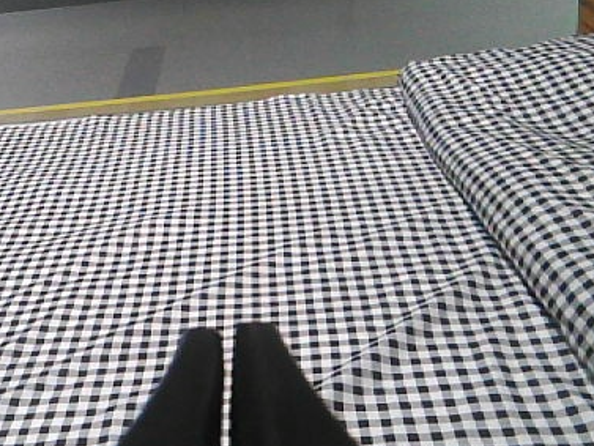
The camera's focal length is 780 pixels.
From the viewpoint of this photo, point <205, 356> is 4 inches away.
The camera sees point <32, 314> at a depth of 36 inches.
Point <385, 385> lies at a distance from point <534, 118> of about 23 inches.
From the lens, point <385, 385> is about 30 inches away.
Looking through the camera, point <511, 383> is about 30 inches away.
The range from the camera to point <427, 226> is 41 inches.
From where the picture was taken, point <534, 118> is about 47 inches away.
